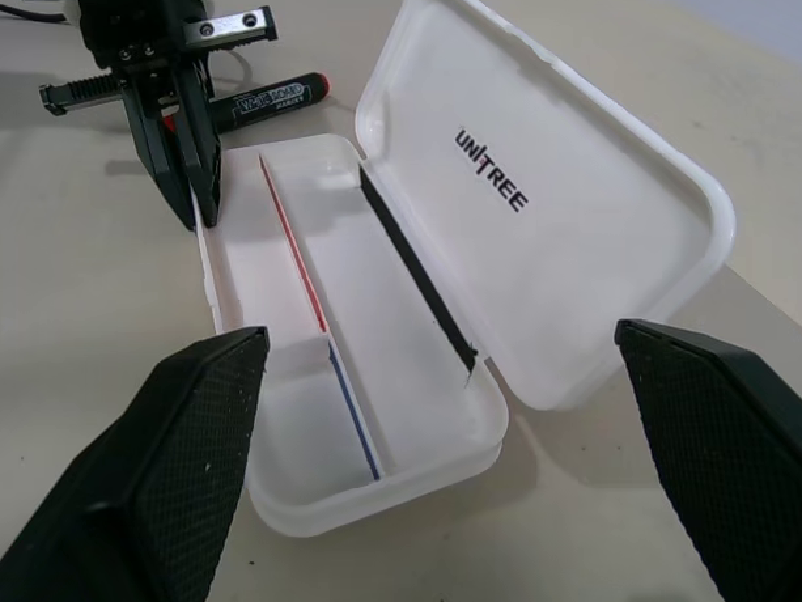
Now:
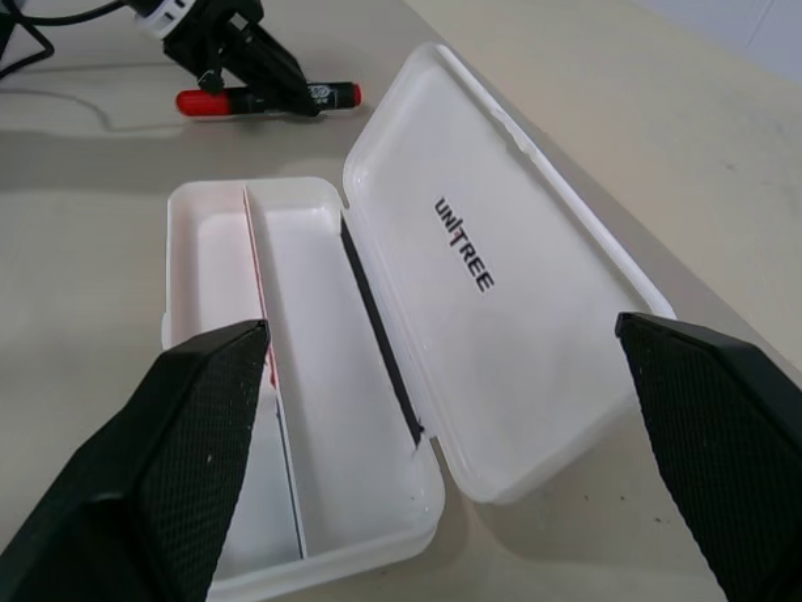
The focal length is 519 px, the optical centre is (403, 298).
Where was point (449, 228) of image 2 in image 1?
[473, 157]
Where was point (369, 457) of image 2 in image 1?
[426, 386]
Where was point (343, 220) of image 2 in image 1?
[362, 171]
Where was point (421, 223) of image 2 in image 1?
[443, 158]
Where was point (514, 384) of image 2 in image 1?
[561, 292]
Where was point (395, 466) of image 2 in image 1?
[452, 392]
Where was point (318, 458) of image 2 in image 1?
[377, 393]
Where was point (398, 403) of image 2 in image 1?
[444, 335]
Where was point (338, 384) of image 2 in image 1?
[383, 324]
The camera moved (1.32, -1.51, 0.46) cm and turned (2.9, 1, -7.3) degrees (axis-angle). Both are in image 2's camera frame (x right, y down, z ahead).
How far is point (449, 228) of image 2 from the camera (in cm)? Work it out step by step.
Match in image 1: (473, 157)
Lens distortion: small
Without the rotation = (473, 157) rotated by (-2.9, -1, 7.3) degrees = (478, 194)
Shift in y = 194 - 228 = -34 px
Pixels from centre = 194 - 298 = -104 px
Depth = (focal length · move down - pixels from centre · move ahead) / shift = (519 · (-1.51) - (-104) · 0.46) / (-34) = (-783.69 - (-47.84)) / (-34) = -735.85 / (-34) = 21.6 cm
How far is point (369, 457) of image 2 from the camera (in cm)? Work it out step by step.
Match in image 1: (426, 386)
Lens distortion: small
Without the rotation = (426, 386) rotated by (-2.9, -1, 7.3) degrees = (404, 415)
Shift in y = 415 - 457 = -42 px
Pixels from centre = 415 - 298 = 117 px
Depth = (focal length · move down - pixels from centre · move ahead) / shift = (519 · (-1.51) - 117 · 0.46) / (-42) = (-783.69 - 53.82) / (-42) = -837.51 / (-42) = 19.9 cm
